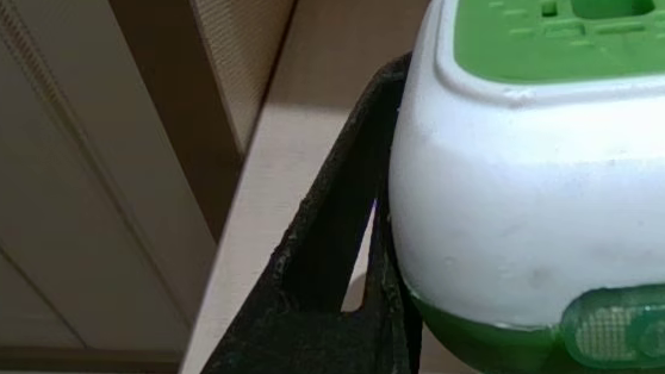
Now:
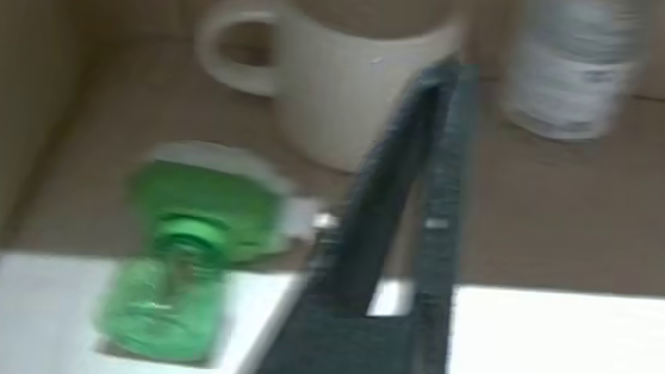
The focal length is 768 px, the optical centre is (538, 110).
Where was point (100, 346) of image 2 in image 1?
hidden
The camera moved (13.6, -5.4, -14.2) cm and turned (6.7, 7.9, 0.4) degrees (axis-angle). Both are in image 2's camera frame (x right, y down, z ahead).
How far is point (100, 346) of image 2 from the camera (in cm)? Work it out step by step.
Same point in image 1: hidden, so can't triangulate
Depth ≈ 34.8 cm
